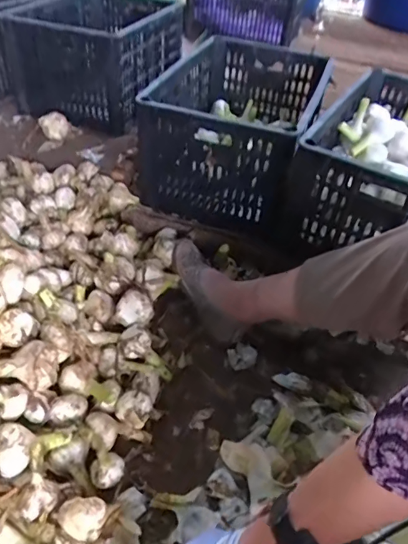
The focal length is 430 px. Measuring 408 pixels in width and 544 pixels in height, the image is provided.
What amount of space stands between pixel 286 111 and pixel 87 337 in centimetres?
77.0

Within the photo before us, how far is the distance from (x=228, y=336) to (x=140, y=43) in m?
0.750

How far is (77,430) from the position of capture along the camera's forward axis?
1.934 ft

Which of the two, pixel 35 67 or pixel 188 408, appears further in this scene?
pixel 35 67

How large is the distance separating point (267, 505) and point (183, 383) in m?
0.234

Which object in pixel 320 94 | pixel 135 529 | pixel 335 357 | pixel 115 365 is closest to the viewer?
pixel 135 529

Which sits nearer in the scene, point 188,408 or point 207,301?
point 188,408

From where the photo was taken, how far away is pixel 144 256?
2.944 ft

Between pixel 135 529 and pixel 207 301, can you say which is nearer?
pixel 135 529

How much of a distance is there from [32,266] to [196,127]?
0.371m

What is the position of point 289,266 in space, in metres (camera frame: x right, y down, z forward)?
(0.167, -0.012, 0.851)

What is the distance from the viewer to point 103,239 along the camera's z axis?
2.729 feet

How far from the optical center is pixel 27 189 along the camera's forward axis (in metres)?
0.979

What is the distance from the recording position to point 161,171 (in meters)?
0.861

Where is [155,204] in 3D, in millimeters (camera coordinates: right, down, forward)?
(-102, -141, 916)

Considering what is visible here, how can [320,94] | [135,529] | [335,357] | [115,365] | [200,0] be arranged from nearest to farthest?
[135,529], [115,365], [335,357], [320,94], [200,0]

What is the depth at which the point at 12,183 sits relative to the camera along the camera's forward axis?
40.19 inches

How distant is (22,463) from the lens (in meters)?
0.536

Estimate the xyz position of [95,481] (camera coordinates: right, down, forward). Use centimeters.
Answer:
(-14.4, 27.9, 57.8)

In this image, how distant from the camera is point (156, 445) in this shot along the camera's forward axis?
0.636m

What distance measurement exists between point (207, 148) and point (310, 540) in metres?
0.615

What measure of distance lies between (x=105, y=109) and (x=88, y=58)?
11.4cm

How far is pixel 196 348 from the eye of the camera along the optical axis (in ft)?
2.461
